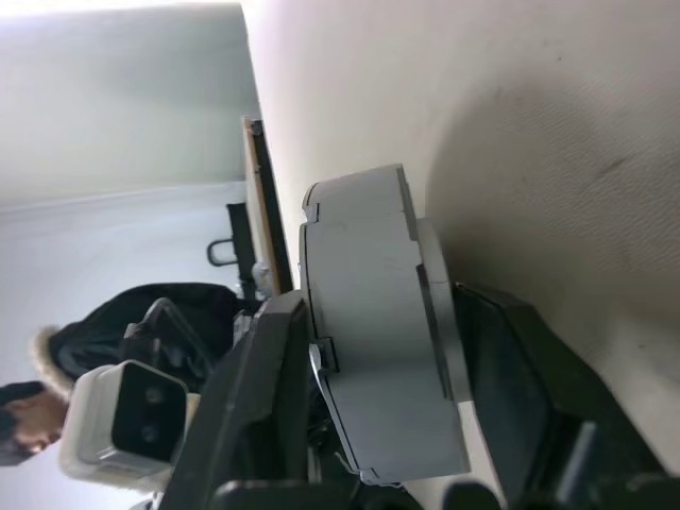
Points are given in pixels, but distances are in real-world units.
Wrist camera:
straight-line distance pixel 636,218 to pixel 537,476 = 5.3 centimeters
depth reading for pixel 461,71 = 12.7 centimeters
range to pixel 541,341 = 6.9 centimeters
